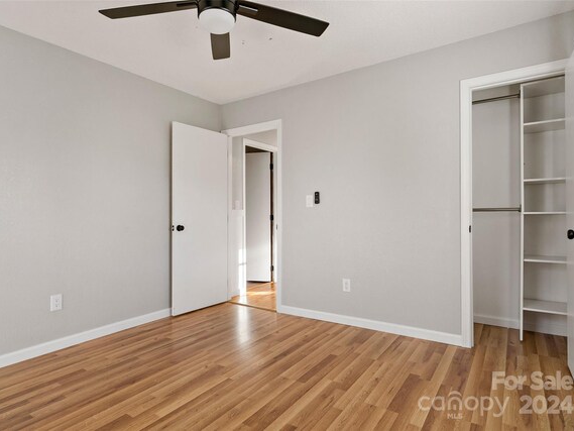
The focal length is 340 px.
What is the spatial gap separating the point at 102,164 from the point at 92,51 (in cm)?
97

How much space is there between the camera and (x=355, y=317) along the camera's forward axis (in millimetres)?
3458

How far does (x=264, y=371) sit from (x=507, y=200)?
284 cm

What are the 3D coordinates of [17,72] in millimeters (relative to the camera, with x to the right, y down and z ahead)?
(-2080, -1106, 2571)

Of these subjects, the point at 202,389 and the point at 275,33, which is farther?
the point at 275,33

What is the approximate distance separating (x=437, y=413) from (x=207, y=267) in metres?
2.83

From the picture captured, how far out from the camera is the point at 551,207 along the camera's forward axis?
324 centimetres

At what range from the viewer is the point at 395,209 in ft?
10.6

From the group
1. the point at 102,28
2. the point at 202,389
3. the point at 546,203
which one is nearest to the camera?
the point at 202,389

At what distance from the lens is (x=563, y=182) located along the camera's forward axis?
10.4ft

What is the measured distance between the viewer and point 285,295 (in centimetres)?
390

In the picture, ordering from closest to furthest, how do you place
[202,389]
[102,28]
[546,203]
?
1. [202,389]
2. [102,28]
3. [546,203]

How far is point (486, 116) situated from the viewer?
355 cm

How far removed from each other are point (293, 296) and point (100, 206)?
7.15ft

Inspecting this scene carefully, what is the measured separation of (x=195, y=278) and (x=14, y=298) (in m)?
1.73

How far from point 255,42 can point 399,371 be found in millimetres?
2777

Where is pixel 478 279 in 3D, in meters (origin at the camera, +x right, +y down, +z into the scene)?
(1.96, 0.65, 3.61)

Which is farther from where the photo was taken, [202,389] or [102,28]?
[102,28]

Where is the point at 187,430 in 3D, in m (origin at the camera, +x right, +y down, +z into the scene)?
(-0.52, 1.10, 1.75)

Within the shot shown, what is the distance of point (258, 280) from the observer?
5.75 metres

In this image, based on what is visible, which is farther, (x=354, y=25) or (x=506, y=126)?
(x=506, y=126)

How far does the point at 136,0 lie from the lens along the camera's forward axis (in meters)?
2.24

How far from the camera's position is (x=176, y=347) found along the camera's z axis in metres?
2.86
